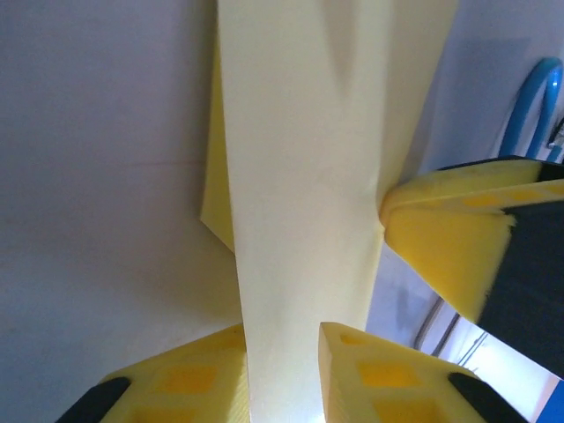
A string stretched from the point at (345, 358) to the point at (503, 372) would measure 79.8 centimetres.
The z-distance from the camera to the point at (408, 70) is 12.0 centimetres.
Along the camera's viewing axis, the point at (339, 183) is 11.5 centimetres out.
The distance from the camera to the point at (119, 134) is 6.0 centimetres.
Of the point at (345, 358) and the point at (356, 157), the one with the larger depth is the point at (356, 157).
